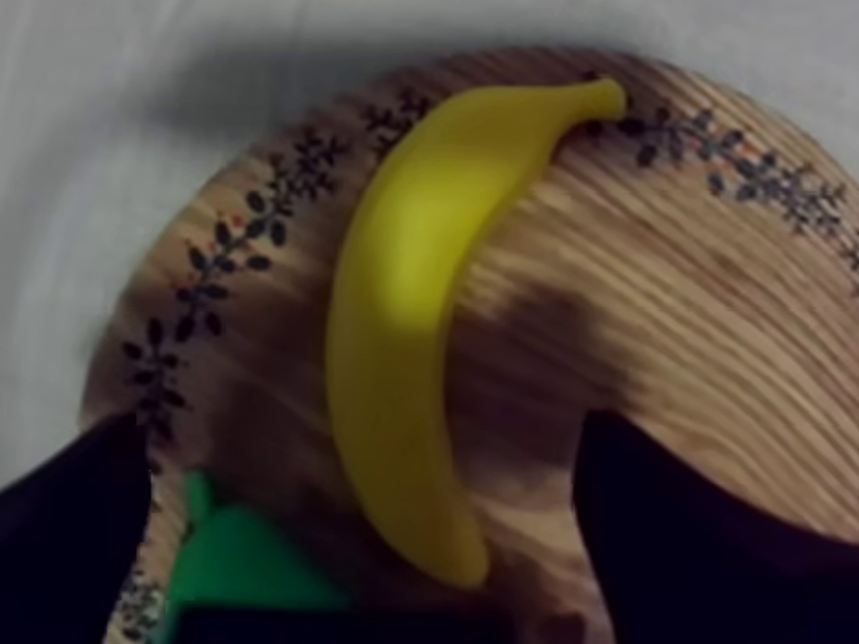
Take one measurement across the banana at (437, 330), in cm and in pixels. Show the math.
Physical size ≈ 12.5 cm
Edge pixels: (379, 531), (509, 88)
Size in the image = √((509 - 379)² + (531 - 88)²) = 462 px
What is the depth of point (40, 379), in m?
0.229
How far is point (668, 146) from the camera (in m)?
0.191
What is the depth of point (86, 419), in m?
0.214
